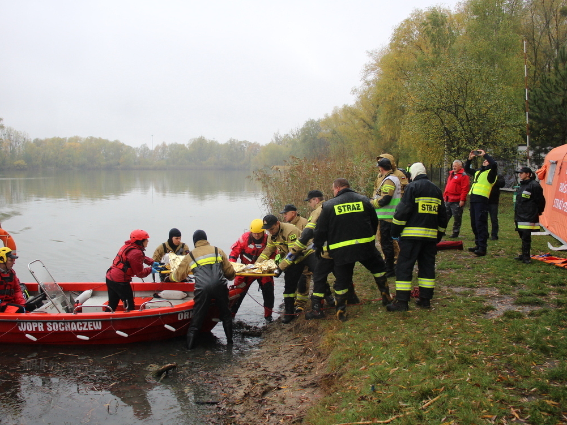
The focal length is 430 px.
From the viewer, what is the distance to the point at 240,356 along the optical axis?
656 cm

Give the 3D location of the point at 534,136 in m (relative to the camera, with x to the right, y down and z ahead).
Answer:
(11.77, -3.56, 20.45)

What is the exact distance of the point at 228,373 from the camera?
5.86 m

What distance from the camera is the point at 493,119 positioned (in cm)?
1950

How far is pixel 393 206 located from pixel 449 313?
203 centimetres

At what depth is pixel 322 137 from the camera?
5107cm

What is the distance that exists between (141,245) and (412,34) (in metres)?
28.0

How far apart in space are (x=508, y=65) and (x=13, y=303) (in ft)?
85.8

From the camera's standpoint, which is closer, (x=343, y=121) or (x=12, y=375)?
(x=12, y=375)

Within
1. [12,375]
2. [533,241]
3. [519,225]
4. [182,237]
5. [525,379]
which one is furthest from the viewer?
[182,237]

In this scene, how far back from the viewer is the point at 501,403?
11.2 feet

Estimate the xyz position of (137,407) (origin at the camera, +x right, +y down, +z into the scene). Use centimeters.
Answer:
(-175, 235, 512)

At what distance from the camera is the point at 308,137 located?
54.8 m

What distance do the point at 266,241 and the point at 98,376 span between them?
3678 mm

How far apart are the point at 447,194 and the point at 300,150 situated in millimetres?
44704

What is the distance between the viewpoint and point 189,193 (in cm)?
4115

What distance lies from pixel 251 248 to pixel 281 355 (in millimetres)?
2644

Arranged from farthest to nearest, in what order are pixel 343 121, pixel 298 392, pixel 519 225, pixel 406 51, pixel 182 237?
pixel 343 121 → pixel 406 51 → pixel 182 237 → pixel 519 225 → pixel 298 392

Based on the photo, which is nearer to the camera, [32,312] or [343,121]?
[32,312]

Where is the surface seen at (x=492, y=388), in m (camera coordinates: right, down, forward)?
(1.75, 1.48, 3.65)

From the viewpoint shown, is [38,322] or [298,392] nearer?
[298,392]

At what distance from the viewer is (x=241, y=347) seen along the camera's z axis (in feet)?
22.8

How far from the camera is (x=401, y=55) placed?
2917 cm
